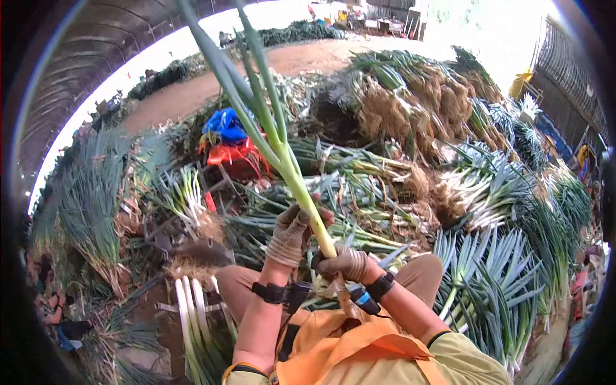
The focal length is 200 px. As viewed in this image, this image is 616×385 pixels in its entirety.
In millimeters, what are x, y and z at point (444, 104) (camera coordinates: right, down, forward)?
(1201, -868, 1397)

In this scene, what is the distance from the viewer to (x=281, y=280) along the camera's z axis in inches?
13.17

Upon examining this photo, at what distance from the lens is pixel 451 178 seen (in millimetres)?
1138

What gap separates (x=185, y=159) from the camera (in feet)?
4.75

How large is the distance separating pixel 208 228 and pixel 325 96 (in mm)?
1827

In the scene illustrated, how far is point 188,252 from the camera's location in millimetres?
745

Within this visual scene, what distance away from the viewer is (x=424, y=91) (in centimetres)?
135.7

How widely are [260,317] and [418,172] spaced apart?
3.613 feet

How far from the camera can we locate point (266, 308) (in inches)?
11.96

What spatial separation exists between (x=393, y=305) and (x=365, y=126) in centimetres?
131.7

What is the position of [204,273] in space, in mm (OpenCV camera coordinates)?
(-506, 342, 756)

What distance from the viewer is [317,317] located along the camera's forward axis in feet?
1.54

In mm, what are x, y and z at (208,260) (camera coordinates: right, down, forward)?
(-513, 300, 820)

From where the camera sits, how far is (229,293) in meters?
0.50

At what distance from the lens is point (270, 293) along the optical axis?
318 mm

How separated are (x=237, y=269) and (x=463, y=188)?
1.39 m

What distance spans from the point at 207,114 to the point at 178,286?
1.46m
